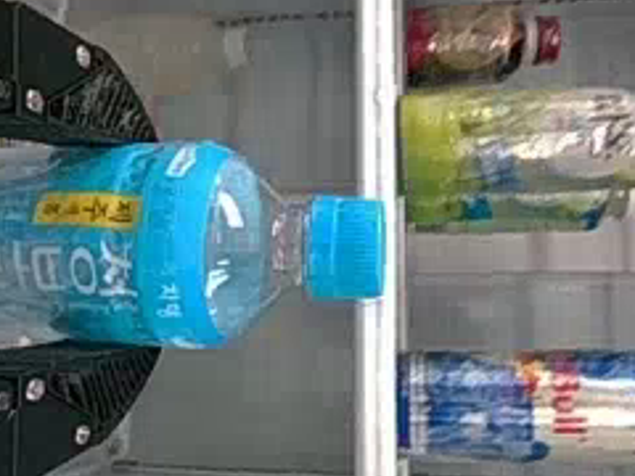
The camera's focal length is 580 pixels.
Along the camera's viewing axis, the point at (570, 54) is 57cm out.
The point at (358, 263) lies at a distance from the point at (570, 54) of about 51cm.
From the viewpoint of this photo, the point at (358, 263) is 17cm away.
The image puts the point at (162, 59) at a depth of 48cm.
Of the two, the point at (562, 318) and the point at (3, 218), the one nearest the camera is the point at (3, 218).
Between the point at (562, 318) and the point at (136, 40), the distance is 46cm.
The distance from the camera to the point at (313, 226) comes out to 17cm.
